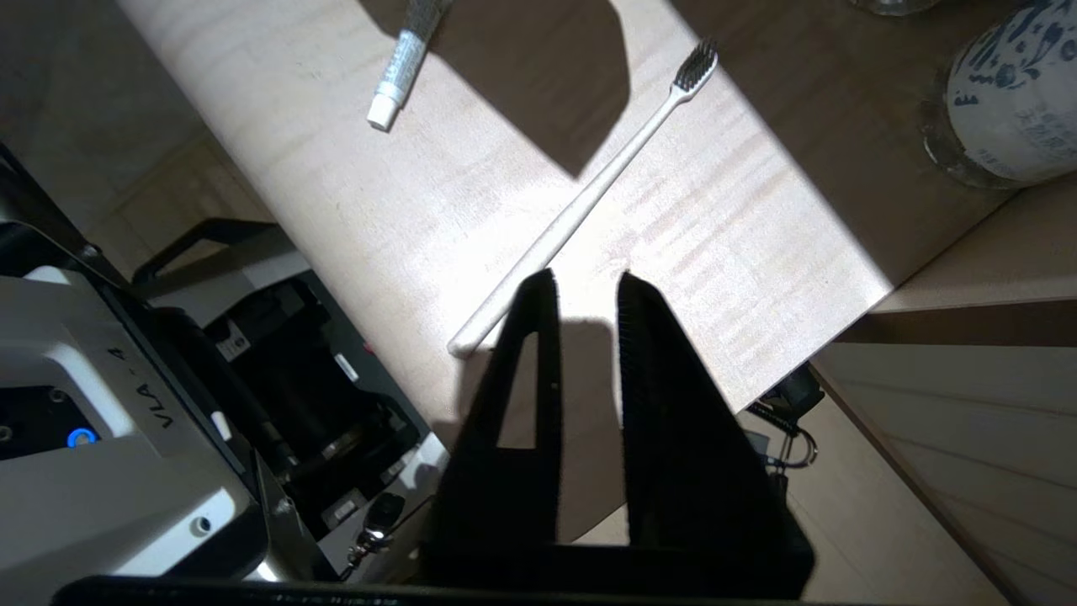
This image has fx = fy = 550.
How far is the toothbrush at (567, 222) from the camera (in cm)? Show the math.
Actual size ≈ 17.3 cm
Endpoints: (456, 356), (715, 47)
Size in pixels = √((715 - 456)² + (356 - 47)²) = 403 px
Distance = focal length × actual size / size in pixels = 550 × 17.3 / 403 = 23.6 cm
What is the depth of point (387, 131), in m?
0.240
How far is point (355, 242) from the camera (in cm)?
23.8
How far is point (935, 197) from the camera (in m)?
0.234
